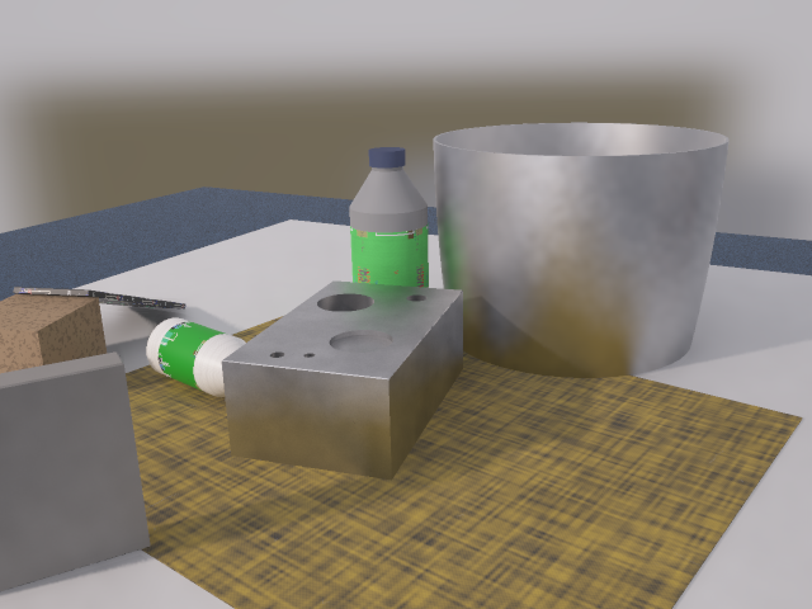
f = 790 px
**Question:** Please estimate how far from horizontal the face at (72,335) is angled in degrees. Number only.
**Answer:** 90

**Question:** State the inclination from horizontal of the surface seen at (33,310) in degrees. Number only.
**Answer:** 0

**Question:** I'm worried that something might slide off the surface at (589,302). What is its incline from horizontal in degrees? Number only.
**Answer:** 85

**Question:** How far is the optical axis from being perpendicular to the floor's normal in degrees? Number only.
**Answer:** 18

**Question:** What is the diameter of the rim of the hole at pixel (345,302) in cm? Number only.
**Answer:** 4

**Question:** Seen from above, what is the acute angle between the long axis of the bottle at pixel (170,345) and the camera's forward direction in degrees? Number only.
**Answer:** 49

